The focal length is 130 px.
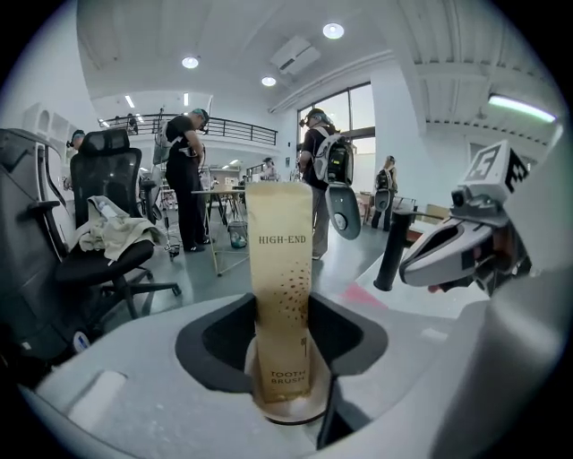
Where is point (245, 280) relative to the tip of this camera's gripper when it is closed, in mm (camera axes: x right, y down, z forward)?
(-312, 358, 882)

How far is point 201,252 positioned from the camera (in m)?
1.33

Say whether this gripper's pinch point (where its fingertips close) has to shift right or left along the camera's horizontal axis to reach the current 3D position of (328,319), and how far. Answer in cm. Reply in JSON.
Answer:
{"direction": "right", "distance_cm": 1.9}

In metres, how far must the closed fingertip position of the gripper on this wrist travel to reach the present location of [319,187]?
1.15

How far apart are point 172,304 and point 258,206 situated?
1.03 metres

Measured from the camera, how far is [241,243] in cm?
152.2

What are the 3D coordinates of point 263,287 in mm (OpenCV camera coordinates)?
(-16, 44, 94)

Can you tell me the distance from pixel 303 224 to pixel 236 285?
1002 millimetres

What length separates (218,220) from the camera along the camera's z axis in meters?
2.52

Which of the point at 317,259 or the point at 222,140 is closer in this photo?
the point at 317,259

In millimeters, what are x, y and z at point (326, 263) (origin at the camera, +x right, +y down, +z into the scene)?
(431, 372, 1350)

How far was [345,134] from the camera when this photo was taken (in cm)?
365.3

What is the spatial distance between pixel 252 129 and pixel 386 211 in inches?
225.89

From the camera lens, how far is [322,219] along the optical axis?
4.099 ft

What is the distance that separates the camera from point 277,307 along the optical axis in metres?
0.09

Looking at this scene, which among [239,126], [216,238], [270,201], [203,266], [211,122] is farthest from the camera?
[239,126]

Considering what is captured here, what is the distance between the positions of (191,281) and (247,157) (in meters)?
6.17

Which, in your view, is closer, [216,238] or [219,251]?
[219,251]

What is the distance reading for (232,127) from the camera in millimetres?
4496

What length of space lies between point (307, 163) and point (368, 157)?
356.4 cm

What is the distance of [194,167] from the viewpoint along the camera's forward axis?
109.0 centimetres

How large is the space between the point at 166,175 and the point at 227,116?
17.094 feet

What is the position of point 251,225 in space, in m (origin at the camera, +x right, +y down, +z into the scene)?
(-0.024, -0.001, 0.094)

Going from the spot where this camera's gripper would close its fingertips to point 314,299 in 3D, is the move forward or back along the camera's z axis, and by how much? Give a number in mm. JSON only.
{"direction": "back", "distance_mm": 23}

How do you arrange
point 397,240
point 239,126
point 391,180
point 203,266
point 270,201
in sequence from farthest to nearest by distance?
point 239,126, point 391,180, point 203,266, point 397,240, point 270,201

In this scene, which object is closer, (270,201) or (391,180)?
(270,201)

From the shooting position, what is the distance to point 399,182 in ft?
8.52
